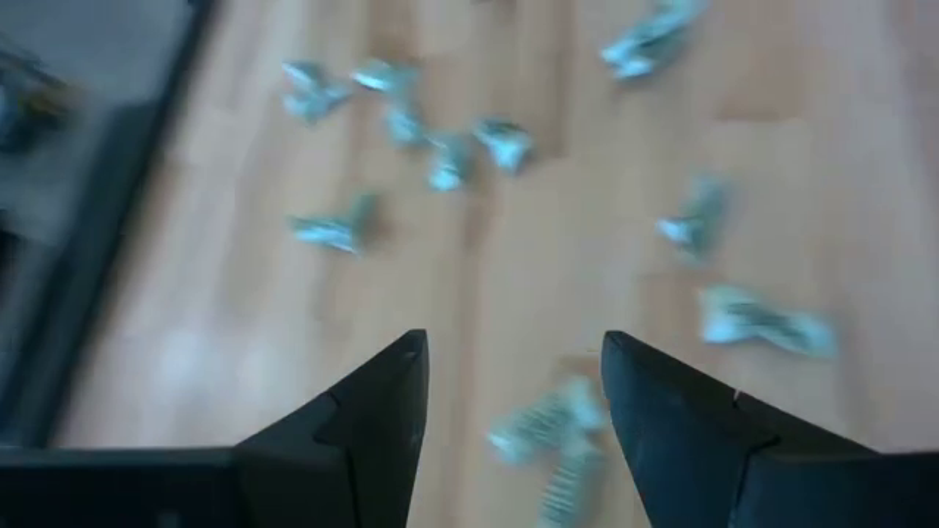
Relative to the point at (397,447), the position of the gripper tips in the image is higher.
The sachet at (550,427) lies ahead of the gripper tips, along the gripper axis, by 11 centimeters.
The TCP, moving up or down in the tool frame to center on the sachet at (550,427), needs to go 11 centimeters down.
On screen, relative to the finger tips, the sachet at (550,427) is lower.
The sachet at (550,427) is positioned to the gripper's right.
